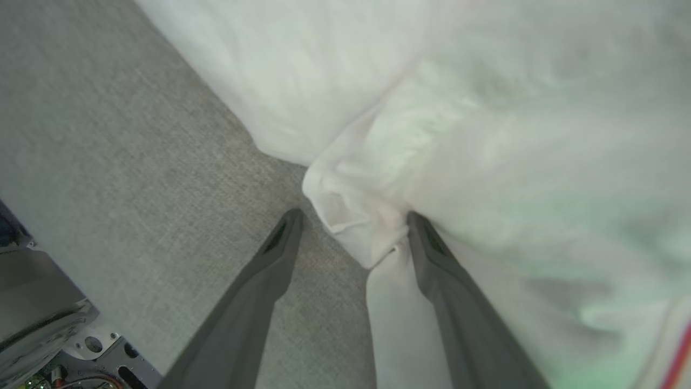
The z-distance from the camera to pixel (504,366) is 2.1 in.
